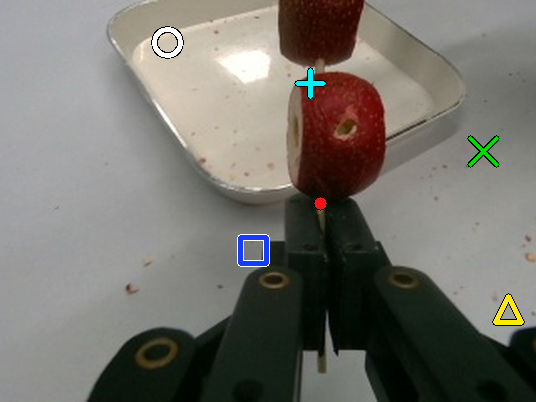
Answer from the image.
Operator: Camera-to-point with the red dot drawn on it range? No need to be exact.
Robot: 4 inches
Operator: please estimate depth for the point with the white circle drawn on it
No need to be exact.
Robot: 8 inches
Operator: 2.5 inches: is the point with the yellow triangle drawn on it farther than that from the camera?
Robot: yes
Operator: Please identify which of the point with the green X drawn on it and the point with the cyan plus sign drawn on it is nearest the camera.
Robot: the point with the cyan plus sign drawn on it
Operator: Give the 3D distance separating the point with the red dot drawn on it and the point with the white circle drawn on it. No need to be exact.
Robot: 7 inches
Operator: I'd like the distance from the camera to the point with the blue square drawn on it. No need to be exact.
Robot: 6 inches
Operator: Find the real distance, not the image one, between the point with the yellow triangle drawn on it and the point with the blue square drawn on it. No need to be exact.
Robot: 4 inches
